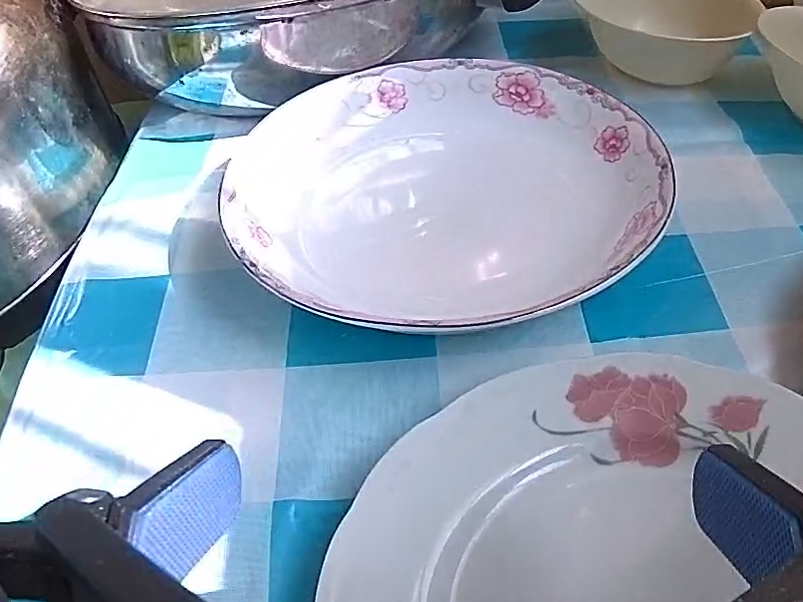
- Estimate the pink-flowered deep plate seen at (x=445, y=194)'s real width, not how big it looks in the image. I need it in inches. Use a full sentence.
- The width of the pink-flowered deep plate seen at (x=445, y=194) is 6.9 inches.
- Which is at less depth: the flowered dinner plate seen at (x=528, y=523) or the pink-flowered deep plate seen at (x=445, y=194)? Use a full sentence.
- Of the flowered dinner plate seen at (x=528, y=523) and the pink-flowered deep plate seen at (x=445, y=194), nearest the camera position is the flowered dinner plate.
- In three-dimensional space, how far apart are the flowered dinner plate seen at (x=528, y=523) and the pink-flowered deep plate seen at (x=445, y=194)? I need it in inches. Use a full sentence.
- The flowered dinner plate seen at (x=528, y=523) and the pink-flowered deep plate seen at (x=445, y=194) are 6.4 inches apart.
